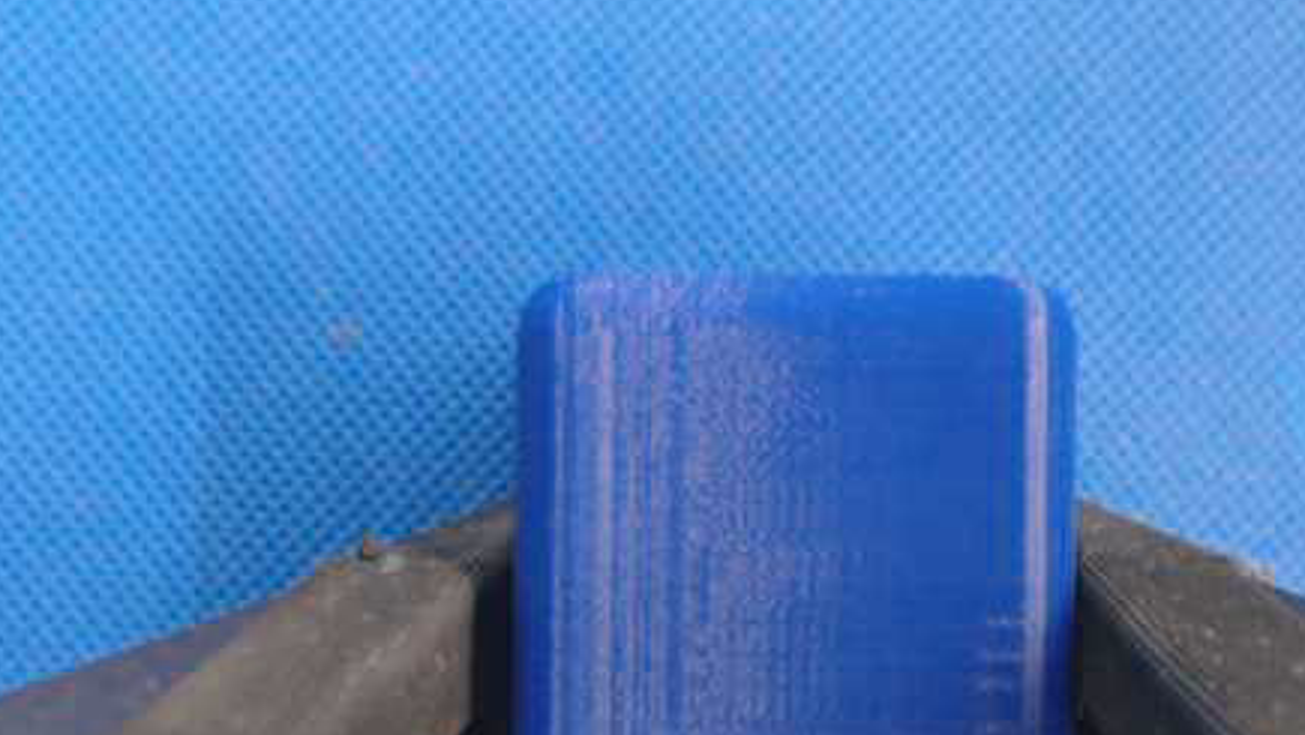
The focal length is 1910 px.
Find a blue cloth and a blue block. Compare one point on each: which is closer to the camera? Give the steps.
Blue cloth: pixel (244, 73), depth ~ 17.6 cm
Blue block: pixel (799, 541), depth ~ 13.0 cm
Depths: 13.0 < 17.6
Answer: blue block
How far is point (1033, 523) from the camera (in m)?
0.131
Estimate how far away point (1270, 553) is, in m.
0.184
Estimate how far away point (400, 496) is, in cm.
17.8
